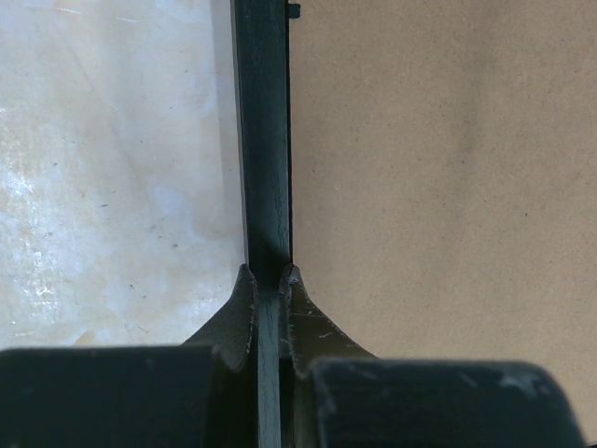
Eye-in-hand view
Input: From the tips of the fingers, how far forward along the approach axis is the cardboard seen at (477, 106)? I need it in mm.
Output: 51 mm
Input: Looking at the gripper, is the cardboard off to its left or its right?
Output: right
